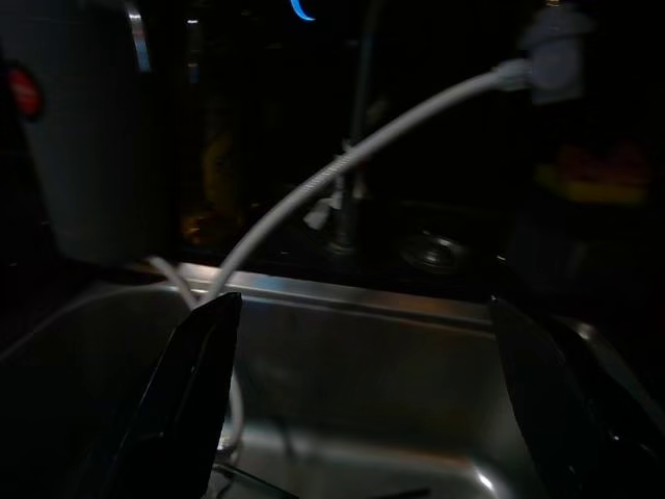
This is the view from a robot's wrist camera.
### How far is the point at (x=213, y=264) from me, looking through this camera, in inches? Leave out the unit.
17.2

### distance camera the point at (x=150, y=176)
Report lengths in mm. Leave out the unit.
398

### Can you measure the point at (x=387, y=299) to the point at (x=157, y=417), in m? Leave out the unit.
0.372

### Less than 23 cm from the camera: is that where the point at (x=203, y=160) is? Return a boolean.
false

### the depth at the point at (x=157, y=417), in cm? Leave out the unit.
6.6

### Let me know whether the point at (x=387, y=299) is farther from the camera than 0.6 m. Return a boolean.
false

